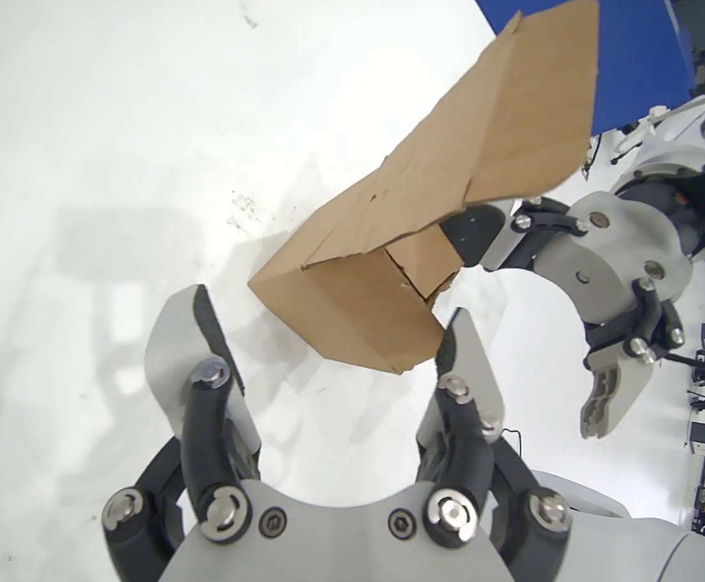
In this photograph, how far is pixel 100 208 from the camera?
0.498ft

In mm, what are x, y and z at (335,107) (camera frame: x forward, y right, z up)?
(245, -14, 145)

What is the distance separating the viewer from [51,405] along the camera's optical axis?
132mm

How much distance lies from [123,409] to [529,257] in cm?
25.3

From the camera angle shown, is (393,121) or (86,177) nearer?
(86,177)

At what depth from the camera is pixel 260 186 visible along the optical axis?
20.5 cm

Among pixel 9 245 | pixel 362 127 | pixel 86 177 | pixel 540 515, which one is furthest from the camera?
pixel 362 127

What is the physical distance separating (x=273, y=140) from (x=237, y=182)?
0.043 meters

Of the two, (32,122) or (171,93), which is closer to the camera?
(32,122)

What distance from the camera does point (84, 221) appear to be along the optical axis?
147mm

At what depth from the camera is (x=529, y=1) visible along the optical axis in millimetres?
730

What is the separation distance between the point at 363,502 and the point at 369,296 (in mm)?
192

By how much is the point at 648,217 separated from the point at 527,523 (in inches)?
7.25

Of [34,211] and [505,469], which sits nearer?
[505,469]

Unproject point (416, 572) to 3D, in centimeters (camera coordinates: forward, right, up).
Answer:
(4.7, 1.1, -4.8)

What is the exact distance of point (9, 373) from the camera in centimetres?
12.3

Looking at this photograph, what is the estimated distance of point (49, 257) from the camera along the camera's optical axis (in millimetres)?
138

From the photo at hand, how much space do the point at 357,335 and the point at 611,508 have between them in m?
0.391

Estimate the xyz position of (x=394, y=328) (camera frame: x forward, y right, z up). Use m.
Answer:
(0.149, 0.020, -0.018)

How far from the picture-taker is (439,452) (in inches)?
3.13

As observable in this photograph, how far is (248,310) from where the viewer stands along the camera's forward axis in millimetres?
193

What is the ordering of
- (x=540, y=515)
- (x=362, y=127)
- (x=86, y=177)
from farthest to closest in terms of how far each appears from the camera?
(x=362, y=127), (x=86, y=177), (x=540, y=515)

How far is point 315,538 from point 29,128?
0.217 metres
